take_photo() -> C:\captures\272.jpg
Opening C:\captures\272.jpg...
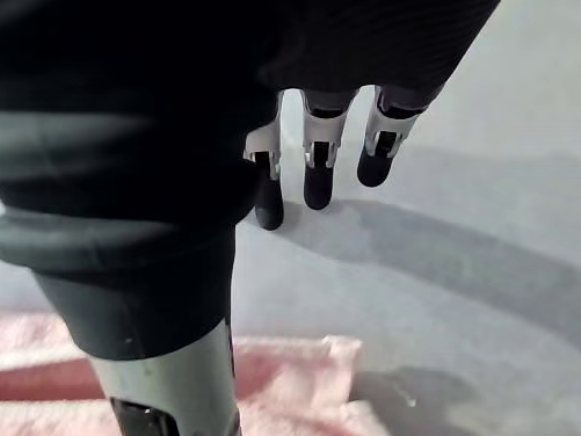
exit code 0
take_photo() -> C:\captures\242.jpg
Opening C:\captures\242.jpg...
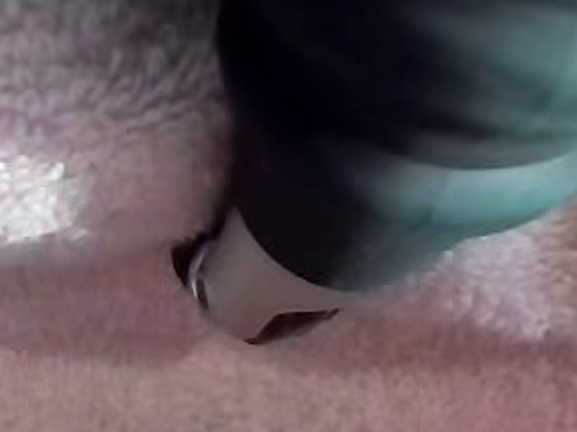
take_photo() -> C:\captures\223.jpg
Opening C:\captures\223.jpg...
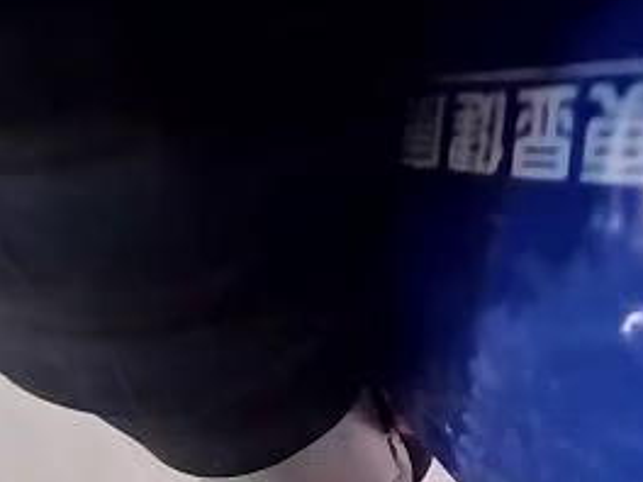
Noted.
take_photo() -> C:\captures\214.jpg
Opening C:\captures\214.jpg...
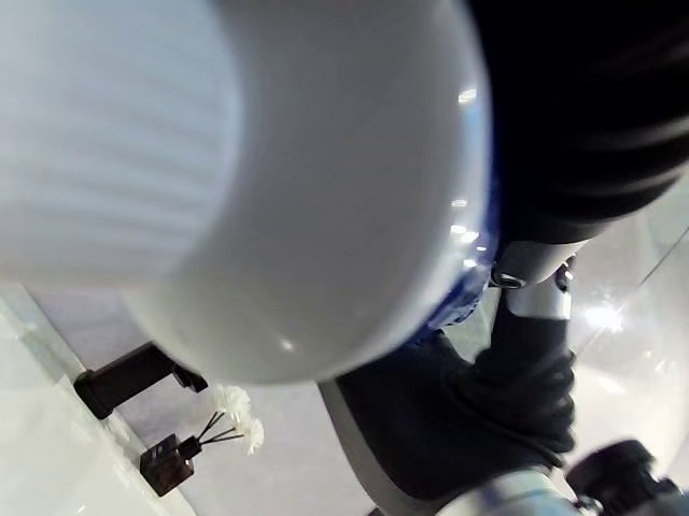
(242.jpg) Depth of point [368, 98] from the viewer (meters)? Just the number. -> 0.076
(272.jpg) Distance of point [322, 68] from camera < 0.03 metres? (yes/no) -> no
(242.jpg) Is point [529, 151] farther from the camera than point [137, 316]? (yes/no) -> no
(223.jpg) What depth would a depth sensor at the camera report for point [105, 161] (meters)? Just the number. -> 0.058
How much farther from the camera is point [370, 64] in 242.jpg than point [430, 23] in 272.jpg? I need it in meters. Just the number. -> 0.021
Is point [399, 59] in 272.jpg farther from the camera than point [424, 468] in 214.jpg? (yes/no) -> no
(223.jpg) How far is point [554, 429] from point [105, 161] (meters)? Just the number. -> 0.042
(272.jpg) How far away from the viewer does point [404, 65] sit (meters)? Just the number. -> 0.067
